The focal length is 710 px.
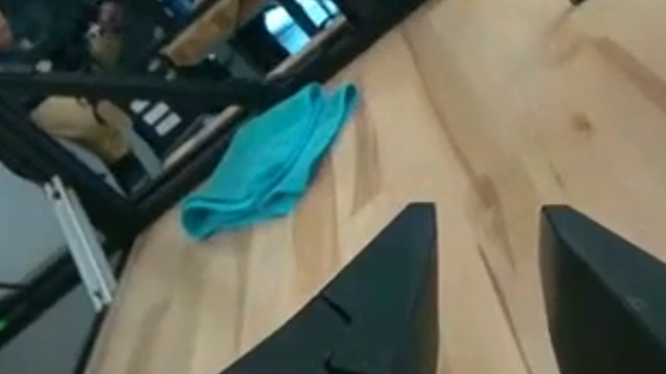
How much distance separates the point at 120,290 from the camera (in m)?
0.736

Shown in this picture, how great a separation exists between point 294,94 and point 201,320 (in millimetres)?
285

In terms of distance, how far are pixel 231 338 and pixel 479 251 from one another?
0.206m

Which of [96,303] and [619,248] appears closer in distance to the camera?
[619,248]

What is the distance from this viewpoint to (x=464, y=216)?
1.310 ft

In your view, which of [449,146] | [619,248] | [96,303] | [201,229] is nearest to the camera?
[619,248]

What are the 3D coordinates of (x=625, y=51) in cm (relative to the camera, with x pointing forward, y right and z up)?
(39.3, 17.3, 8.0)

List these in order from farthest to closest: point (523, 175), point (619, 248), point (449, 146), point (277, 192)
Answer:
point (277, 192), point (449, 146), point (523, 175), point (619, 248)

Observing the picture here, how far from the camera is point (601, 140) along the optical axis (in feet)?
1.170

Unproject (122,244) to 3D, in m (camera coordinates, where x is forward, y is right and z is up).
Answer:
(0.819, -0.223, -0.060)

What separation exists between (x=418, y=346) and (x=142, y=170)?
81.9 cm

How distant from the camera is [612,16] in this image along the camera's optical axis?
429mm

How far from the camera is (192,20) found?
182.9cm

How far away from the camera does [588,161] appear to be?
0.352 m

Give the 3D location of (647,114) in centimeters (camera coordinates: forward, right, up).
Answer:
(34.3, 16.2, 3.7)

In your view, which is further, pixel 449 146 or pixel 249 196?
pixel 249 196

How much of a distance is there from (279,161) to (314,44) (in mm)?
239

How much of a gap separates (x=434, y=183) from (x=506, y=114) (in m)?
0.064

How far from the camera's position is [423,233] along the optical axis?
0.092 meters

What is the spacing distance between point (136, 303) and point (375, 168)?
28.0 cm

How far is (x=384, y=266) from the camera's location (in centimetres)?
8.2

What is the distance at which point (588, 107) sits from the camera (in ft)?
1.259

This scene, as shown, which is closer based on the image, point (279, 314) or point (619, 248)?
point (619, 248)
